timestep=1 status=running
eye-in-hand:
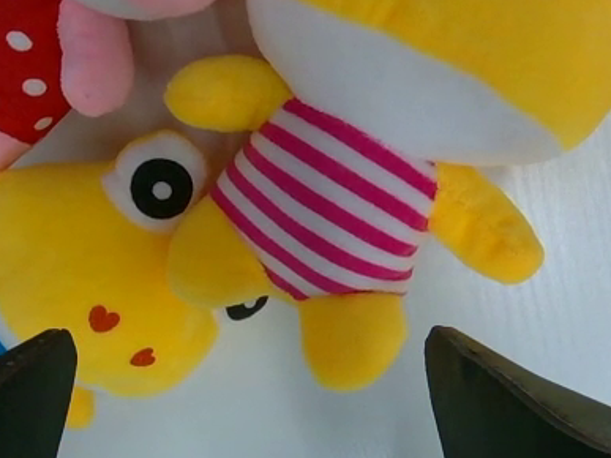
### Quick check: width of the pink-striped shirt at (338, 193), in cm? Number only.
7.4

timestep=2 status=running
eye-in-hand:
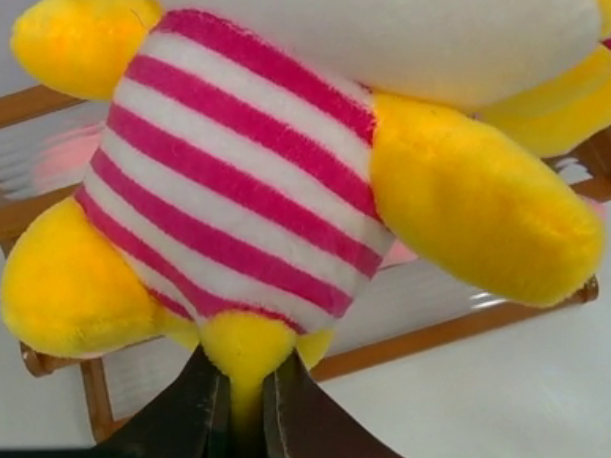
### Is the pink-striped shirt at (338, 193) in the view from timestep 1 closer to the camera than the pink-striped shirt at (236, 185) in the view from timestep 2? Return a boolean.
False

